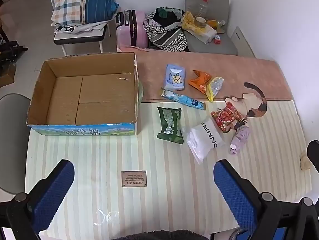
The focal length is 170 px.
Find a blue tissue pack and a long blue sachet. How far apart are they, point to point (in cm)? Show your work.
Blue tissue pack: at (174, 77), depth ~ 61.5 cm
Long blue sachet: at (182, 98), depth ~ 58.9 cm
Offset in the image plane ~ 8.3 cm
Depth offset = 61.5 - 58.9 = 2.6 cm
Total distance = sqrt(offset in the image plane**2 + depth offset**2) = sqrt(8.3**2 + 2.6**2) = 8.7 cm
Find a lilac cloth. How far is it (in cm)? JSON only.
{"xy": [240, 140], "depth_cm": 51.0}
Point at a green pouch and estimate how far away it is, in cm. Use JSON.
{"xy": [170, 124], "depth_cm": 53.1}
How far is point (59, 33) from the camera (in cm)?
118.1
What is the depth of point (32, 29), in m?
1.905
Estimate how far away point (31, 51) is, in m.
1.700
